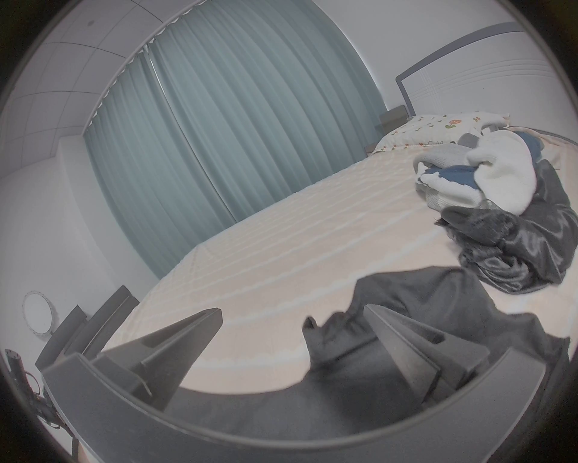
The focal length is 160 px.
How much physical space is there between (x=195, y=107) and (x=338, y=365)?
170.6cm

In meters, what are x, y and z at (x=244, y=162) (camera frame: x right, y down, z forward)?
(-0.370, -0.579, 1.212)

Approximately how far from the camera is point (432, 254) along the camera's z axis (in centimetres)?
15.4

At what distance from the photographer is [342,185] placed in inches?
23.92

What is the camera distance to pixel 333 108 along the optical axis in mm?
1068

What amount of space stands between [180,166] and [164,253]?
112.0cm

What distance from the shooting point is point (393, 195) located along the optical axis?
32.8cm

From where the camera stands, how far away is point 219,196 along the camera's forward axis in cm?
133.3

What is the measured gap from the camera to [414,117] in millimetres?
732

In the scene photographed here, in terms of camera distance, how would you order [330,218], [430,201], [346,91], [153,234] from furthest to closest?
[153,234]
[346,91]
[330,218]
[430,201]

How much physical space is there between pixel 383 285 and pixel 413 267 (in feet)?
0.191

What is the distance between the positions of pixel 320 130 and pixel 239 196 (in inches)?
35.12

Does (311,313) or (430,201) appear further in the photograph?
(430,201)

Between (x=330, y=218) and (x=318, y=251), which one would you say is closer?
(x=318, y=251)

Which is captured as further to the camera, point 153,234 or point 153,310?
point 153,234

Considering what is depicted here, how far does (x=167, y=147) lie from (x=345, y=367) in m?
1.808

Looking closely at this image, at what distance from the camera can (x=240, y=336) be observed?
19.7 centimetres

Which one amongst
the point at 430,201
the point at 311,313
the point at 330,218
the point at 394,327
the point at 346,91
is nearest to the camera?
the point at 394,327

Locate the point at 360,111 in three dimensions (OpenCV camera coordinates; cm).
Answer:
(63.2, -104.7, 108.8)

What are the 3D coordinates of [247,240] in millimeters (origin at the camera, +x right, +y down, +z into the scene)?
(-163, 35, 601)

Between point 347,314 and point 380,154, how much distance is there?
3.013 feet

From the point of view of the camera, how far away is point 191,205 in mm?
1361

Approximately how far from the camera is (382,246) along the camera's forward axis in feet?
0.719
